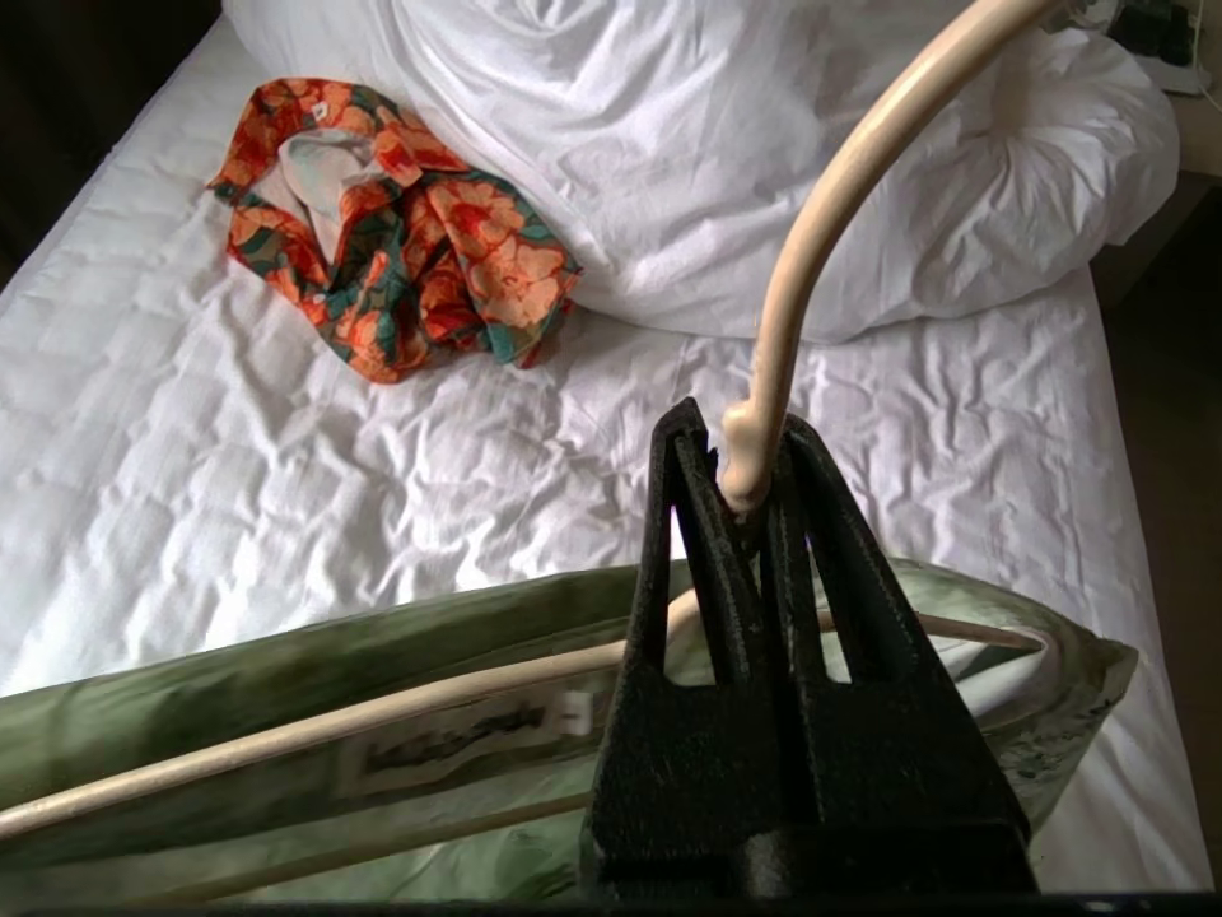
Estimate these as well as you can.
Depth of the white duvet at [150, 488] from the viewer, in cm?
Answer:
Approx. 72.3 cm.
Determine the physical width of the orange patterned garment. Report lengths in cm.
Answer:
Approx. 22.5 cm.
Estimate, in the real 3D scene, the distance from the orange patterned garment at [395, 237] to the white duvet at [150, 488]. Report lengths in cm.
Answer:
Approx. 31.2 cm.
